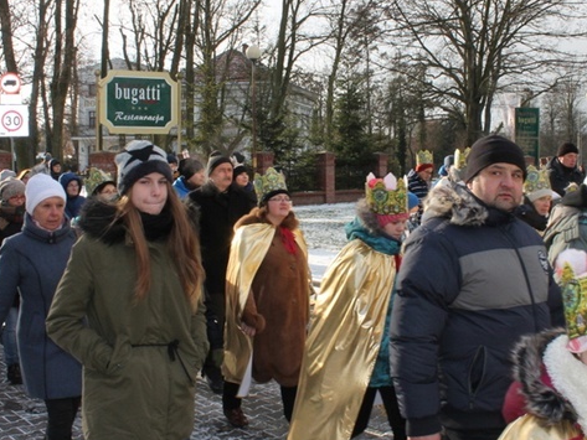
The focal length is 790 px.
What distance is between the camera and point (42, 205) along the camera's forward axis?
4666 millimetres

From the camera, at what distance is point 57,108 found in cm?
2261

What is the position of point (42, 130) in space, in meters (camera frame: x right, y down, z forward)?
(-16.59, -5.94, 53.24)

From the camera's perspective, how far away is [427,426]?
2.98 meters

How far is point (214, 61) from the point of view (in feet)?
105

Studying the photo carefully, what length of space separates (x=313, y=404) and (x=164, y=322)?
1591 millimetres

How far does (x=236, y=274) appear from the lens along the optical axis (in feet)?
18.3

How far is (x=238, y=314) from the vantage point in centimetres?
551

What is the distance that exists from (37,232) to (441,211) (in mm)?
2541

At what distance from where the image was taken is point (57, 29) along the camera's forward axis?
22.9 meters

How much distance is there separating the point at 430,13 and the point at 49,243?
66.8ft

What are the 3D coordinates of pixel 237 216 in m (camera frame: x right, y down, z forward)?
(-0.46, -0.03, 6.58)

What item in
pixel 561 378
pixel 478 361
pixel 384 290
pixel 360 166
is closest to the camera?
pixel 561 378

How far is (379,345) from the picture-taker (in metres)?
4.50

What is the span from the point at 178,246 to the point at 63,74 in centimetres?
1990

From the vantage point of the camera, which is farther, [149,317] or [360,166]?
[360,166]

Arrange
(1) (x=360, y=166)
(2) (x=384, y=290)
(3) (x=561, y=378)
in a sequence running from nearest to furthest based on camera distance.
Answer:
1. (3) (x=561, y=378)
2. (2) (x=384, y=290)
3. (1) (x=360, y=166)

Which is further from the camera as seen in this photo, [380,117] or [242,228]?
[380,117]

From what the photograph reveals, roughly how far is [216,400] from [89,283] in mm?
3613

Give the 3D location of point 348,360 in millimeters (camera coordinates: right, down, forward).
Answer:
(316, 806, 4556)

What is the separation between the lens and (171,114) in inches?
653

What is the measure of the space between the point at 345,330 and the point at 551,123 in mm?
58835

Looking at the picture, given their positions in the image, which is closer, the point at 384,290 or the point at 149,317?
the point at 149,317
